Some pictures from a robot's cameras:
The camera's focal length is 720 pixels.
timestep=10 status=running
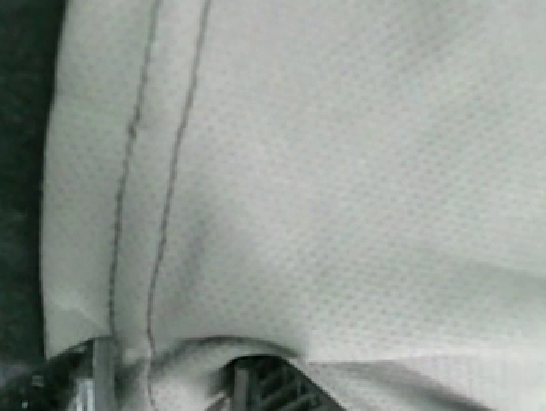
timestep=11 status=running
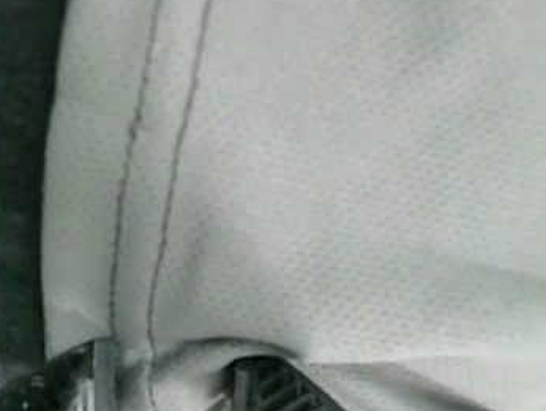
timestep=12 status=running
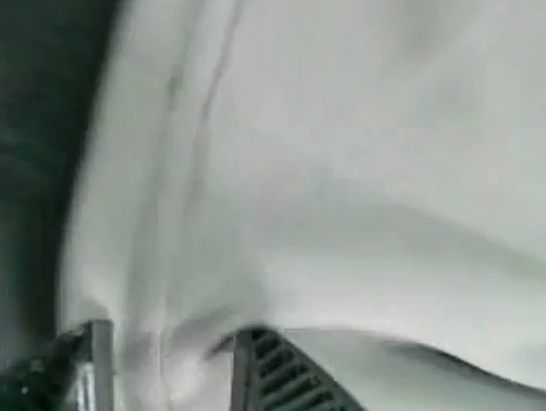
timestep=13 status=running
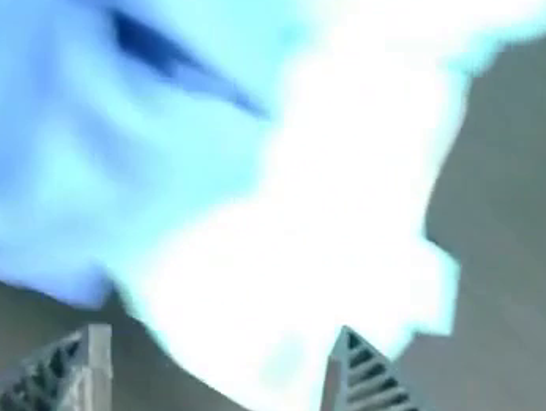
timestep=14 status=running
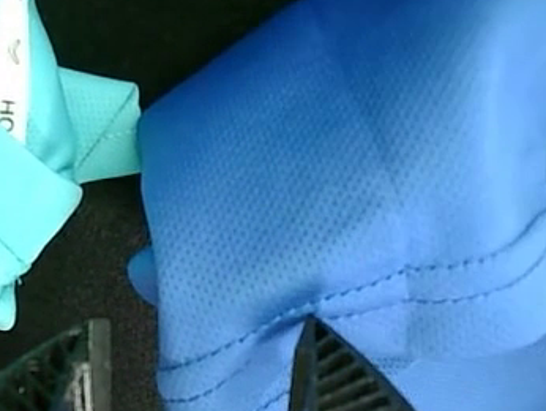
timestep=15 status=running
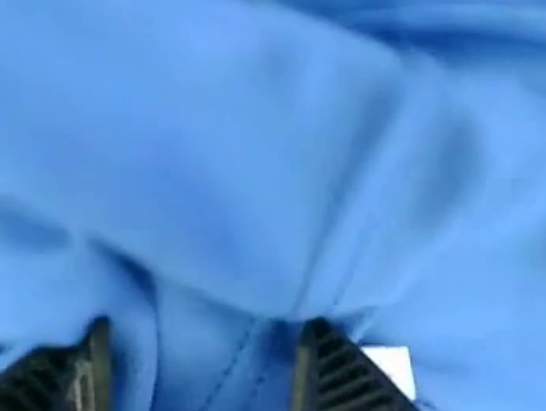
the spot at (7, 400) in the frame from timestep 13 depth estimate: 10.0 centimetres
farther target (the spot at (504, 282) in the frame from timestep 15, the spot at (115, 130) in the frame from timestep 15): The spot at (504, 282) in the frame from timestep 15
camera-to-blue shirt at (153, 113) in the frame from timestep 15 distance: 11.9 centimetres
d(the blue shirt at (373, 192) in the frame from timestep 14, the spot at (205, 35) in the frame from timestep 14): 7.4 centimetres
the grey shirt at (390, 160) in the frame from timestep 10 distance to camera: 13.2 centimetres
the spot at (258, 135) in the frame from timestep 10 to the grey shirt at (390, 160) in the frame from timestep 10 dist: 2.4 centimetres
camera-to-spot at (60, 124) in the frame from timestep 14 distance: 16.7 centimetres
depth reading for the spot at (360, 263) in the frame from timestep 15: 13.3 centimetres
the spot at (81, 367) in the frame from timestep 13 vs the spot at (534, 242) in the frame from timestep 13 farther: The spot at (534, 242) in the frame from timestep 13
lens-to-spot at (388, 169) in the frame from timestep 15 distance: 12.8 centimetres
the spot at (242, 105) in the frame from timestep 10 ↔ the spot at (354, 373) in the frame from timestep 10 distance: 6.1 centimetres
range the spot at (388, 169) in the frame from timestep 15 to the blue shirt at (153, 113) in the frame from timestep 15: 4.2 centimetres
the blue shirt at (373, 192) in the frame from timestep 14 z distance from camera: 14.0 centimetres
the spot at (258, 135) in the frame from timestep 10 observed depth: 12.5 centimetres
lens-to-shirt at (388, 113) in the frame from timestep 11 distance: 12.4 centimetres
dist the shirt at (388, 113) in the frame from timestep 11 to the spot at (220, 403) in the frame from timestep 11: 6.1 centimetres
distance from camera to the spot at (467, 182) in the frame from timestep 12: 14.5 centimetres
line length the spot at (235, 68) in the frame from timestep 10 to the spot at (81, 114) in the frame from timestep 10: 2.7 centimetres
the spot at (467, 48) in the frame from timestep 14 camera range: 13.7 centimetres
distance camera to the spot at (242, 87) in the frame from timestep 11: 11.8 centimetres
